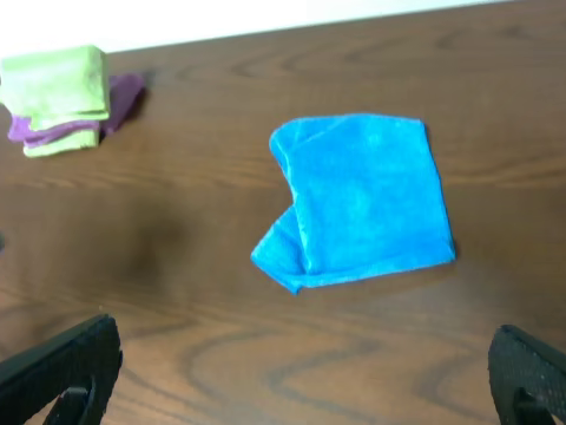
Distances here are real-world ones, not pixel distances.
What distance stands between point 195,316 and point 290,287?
0.113 m

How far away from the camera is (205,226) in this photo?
1.609 ft

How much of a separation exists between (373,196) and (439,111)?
160 millimetres

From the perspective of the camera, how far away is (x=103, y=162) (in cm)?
62.6

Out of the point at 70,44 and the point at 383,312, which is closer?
the point at 383,312

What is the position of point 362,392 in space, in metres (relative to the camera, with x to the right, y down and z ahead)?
(0.071, 0.159, 0.334)

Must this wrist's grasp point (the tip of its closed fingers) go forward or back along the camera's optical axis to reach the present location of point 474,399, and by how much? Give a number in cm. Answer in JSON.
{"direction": "forward", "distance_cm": 21.0}

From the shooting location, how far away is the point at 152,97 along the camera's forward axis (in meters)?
0.687

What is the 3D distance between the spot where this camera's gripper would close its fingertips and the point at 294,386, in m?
0.289

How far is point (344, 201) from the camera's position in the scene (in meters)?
0.417

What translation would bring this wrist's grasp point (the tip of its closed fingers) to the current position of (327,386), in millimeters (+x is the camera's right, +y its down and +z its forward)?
(36, 124, 251)

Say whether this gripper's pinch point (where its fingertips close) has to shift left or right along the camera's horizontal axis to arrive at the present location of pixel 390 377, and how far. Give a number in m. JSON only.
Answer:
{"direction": "right", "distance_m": 0.091}

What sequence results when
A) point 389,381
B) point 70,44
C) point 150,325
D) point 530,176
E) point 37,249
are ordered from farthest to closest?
point 70,44 > point 37,249 > point 150,325 > point 530,176 > point 389,381

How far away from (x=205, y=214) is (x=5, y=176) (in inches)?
17.01

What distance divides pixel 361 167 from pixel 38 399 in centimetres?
40.4

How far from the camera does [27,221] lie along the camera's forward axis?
0.604 meters

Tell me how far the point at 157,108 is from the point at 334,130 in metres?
0.347

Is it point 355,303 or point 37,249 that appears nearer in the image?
point 355,303

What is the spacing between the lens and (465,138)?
44.2 cm

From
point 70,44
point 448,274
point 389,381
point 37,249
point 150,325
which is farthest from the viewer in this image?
point 70,44

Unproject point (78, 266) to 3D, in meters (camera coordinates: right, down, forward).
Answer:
(-0.271, 0.071, 0.521)

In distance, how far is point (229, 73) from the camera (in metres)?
0.657

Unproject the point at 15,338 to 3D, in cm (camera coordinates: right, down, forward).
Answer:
(-33.0, 15.5, 48.8)

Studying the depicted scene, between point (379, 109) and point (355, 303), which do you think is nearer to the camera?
point (355, 303)

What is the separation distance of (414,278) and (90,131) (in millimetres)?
548

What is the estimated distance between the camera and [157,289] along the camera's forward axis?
0.461m

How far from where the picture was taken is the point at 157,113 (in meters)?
0.656
